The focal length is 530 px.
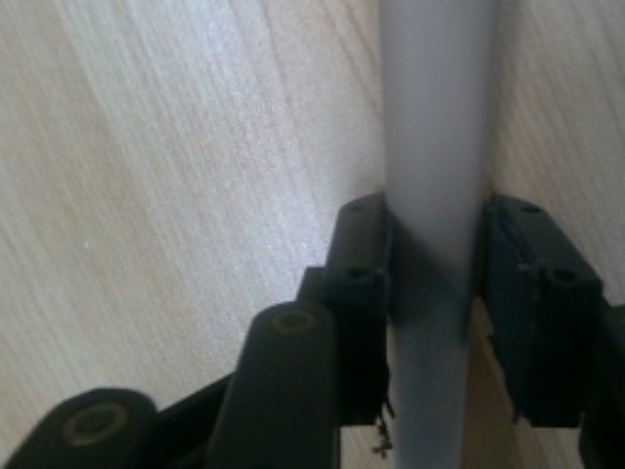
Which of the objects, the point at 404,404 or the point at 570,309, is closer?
the point at 570,309

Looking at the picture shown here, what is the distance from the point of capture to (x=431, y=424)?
3.73 inches

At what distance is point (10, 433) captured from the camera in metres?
0.14

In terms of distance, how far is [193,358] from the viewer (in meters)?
0.12

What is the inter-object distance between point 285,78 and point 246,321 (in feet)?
0.17

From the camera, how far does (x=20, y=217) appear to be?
0.13 metres

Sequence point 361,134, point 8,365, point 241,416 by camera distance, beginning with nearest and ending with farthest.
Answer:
point 241,416
point 361,134
point 8,365

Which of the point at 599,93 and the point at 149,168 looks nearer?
the point at 599,93

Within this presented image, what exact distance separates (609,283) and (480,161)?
46mm

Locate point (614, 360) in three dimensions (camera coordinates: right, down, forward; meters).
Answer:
(0.037, 0.016, 0.061)

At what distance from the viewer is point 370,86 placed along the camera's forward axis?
4.14 inches

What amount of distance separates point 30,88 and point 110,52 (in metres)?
0.02

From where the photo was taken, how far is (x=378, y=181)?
0.356 feet

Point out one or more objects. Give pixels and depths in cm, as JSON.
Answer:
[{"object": "handle", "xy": [436, 81], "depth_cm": 7.5}]

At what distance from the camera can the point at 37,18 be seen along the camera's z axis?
0.12 meters

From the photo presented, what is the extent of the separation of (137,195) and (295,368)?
7.2cm

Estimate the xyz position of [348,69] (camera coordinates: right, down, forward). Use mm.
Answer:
(8, -33, 105)

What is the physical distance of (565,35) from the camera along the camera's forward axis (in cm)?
9.5
